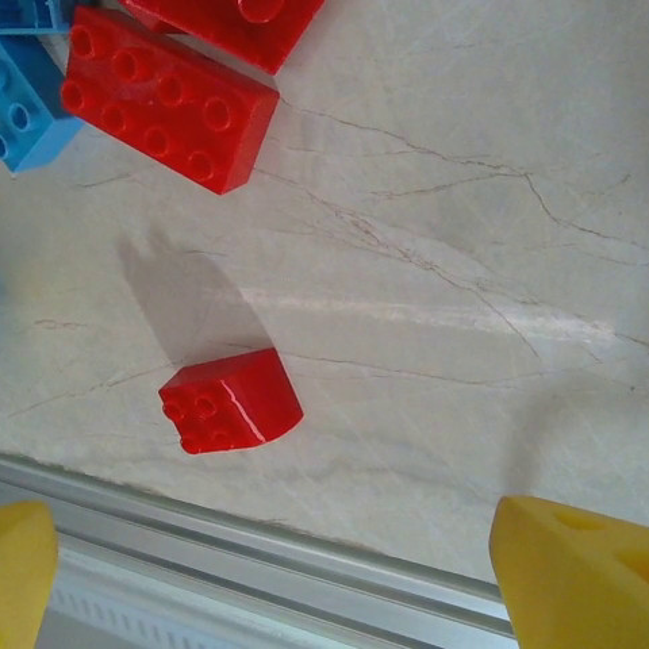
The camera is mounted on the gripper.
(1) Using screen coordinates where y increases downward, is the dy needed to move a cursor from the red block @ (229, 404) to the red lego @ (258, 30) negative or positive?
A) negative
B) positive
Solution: A)
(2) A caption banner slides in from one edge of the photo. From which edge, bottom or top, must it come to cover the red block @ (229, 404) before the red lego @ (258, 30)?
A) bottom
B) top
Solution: A)
